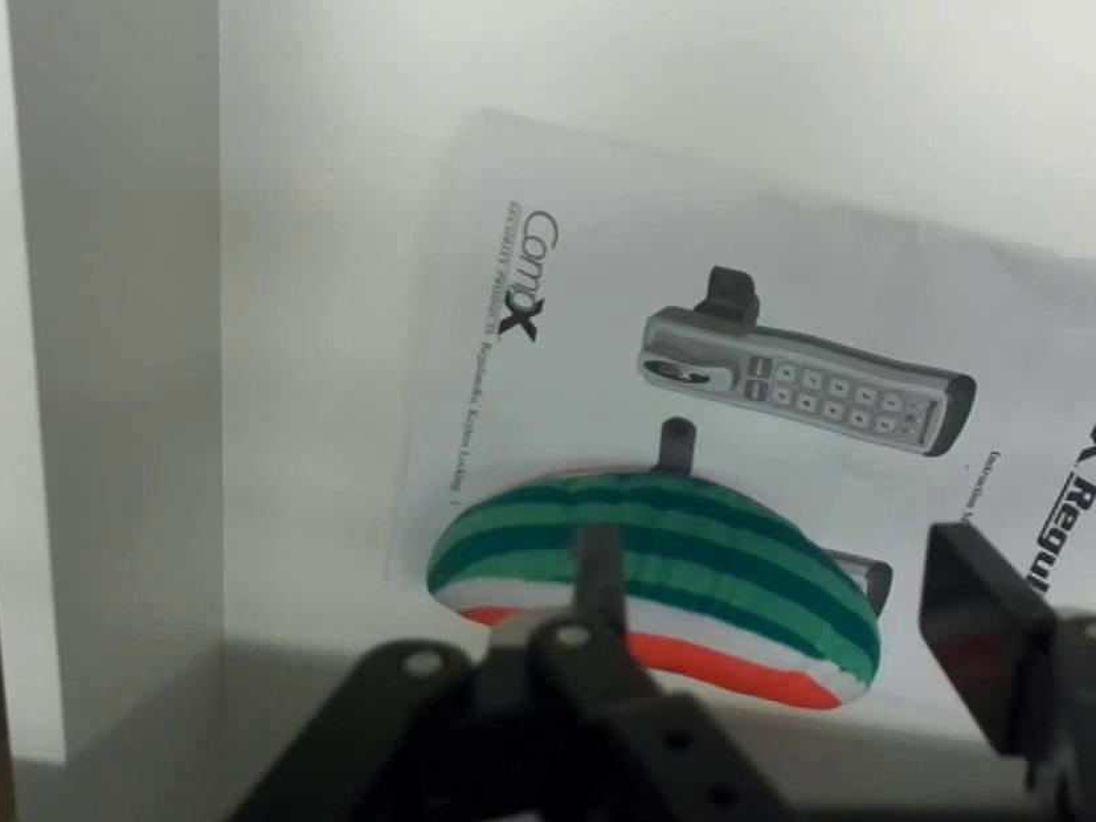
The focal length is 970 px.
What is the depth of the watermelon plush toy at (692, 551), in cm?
28.0
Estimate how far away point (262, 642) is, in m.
0.33
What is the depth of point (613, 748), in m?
0.10
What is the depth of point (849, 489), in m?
0.29
